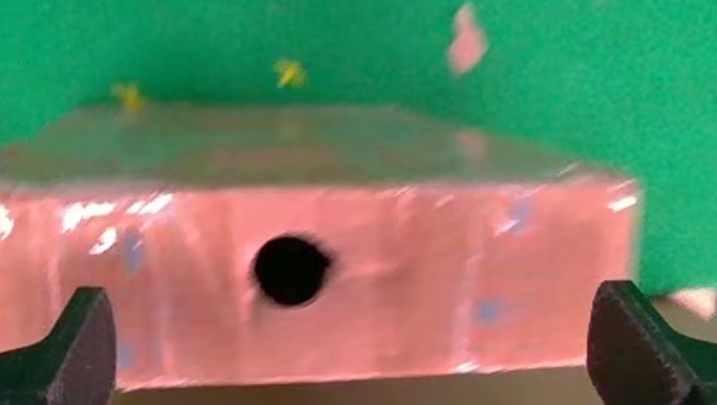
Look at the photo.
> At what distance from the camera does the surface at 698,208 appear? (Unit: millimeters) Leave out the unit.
442
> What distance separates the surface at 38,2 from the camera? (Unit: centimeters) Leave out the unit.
37.7
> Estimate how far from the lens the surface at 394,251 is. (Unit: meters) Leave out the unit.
0.208
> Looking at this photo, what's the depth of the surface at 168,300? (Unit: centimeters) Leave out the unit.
20.1
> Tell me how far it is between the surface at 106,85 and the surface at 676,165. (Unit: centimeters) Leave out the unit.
31.3
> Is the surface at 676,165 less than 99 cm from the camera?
yep
